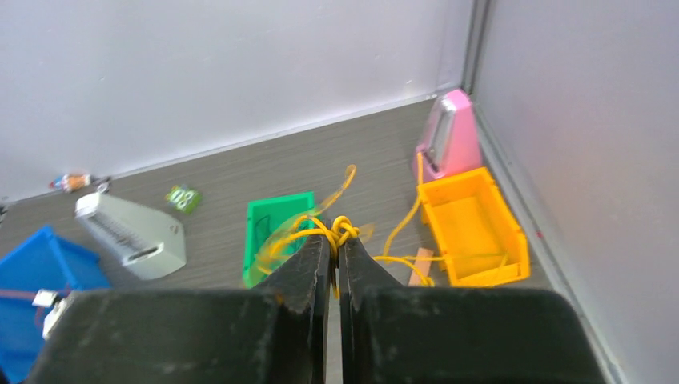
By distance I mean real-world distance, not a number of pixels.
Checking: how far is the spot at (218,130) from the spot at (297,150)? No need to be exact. Best guess: 19 centimetres.
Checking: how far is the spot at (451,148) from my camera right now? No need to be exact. About 56 centimetres.
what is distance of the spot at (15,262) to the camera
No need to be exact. Maybe 62 centimetres.
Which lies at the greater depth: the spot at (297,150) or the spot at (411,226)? It would be the spot at (297,150).
